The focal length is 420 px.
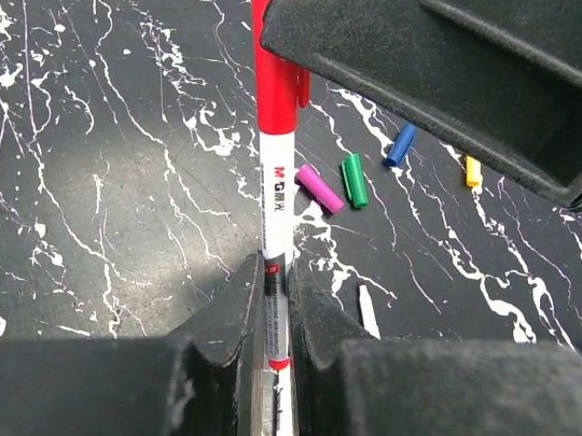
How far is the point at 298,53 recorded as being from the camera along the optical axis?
0.097 metres

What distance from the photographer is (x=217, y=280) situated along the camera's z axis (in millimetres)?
279

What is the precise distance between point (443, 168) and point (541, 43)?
0.289 metres

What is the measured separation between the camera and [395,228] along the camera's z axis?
336 millimetres

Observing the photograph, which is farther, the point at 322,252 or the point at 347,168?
the point at 347,168

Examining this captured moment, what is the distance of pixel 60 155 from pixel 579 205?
282mm

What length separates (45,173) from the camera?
26.6cm

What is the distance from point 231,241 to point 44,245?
0.115m

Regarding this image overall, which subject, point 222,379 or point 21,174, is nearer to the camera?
point 222,379

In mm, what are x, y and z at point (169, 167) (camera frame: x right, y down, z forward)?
(-85, -35, 293)

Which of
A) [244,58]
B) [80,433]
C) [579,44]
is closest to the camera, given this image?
[80,433]

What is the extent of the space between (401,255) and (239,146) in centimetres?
14.9

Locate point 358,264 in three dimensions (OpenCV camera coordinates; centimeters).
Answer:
(5.0, 3.4, 31.6)

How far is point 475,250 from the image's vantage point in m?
0.354

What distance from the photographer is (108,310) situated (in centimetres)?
25.3

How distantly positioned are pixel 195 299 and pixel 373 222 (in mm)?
147

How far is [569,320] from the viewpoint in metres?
0.361

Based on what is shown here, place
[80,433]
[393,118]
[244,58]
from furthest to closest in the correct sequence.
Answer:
[393,118]
[244,58]
[80,433]

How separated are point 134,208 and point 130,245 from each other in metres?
0.026

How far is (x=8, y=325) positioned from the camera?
0.234 m

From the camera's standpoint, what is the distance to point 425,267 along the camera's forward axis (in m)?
0.333

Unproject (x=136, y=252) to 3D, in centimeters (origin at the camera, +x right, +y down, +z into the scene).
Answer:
(-9.9, 2.2, 26.9)
